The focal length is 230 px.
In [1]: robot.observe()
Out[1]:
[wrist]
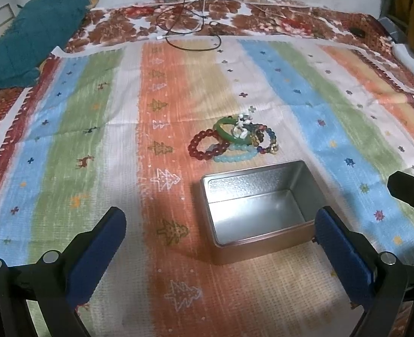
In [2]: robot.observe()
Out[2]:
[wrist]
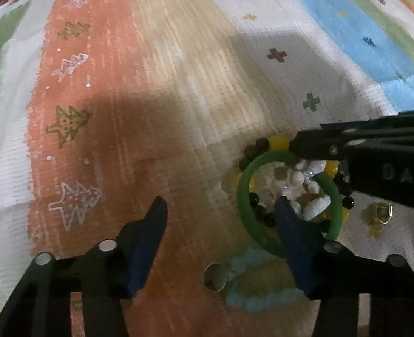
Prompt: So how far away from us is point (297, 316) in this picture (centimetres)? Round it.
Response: 12 centimetres

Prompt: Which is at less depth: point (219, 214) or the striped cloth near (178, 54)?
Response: Point (219, 214)

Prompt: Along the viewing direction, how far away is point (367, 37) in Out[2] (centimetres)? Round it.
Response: 20 centimetres

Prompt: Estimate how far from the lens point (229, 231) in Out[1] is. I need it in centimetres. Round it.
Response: 30 centimetres

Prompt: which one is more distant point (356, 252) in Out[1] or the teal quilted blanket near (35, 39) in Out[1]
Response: The teal quilted blanket near (35, 39) in Out[1]

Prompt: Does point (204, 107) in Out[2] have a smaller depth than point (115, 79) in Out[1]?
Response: Yes

